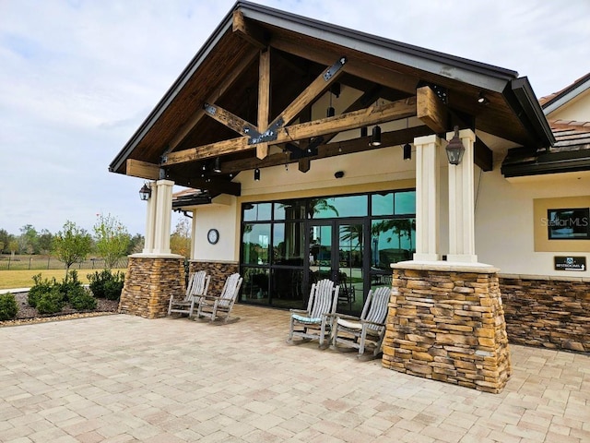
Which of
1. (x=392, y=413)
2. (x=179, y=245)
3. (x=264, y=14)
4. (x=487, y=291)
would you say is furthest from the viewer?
(x=179, y=245)

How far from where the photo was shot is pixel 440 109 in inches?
187

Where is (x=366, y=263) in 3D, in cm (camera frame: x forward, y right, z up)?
(783, 148, -87)

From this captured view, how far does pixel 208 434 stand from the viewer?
9.36ft

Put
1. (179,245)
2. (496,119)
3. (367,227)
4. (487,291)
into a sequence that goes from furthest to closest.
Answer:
(179,245)
(367,227)
(496,119)
(487,291)

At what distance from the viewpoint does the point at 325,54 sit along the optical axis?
18.8 feet

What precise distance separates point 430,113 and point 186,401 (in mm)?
4050

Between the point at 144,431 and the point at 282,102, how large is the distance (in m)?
7.45

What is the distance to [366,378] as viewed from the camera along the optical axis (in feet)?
14.0

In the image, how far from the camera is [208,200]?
1030 centimetres

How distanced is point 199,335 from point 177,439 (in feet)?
11.7

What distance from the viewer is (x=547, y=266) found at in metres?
5.95

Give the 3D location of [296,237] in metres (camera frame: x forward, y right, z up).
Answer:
(9.12, 0.03, -0.39)

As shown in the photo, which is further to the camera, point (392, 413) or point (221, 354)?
point (221, 354)

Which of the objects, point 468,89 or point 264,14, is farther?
point 264,14

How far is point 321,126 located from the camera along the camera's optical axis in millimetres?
5828

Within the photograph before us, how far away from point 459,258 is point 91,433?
413 centimetres

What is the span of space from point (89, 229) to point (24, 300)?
2.45m

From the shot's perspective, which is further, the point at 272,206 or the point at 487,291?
the point at 272,206

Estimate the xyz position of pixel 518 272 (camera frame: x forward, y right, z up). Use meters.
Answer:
(6.16, 3.65, -0.83)

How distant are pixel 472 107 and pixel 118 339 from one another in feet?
20.0

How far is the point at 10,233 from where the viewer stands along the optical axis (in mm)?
29688

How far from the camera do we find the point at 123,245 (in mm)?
11438
